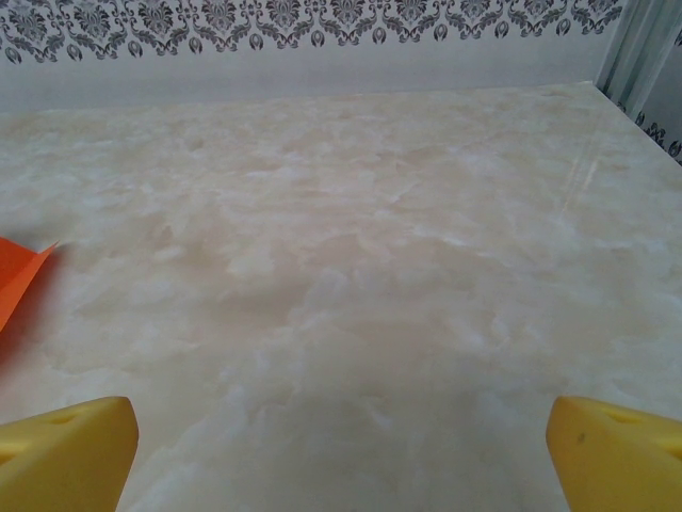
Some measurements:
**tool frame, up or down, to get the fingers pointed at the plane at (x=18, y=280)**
down

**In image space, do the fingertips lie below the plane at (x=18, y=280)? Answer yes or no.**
yes

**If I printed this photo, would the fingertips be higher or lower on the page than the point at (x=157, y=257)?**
lower

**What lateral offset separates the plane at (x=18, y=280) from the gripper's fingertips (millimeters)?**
189 mm left

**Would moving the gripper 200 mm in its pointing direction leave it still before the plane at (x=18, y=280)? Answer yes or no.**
no

